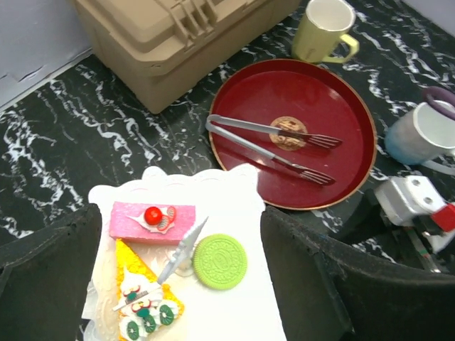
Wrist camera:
What's the minimum gripper opening that fits around the green round cookie at (220, 255), in cm? Number only.
4.3
distance the green round cookie at (220, 255) and the pink cake at (128, 230)
Use cm. Number only.
7.6
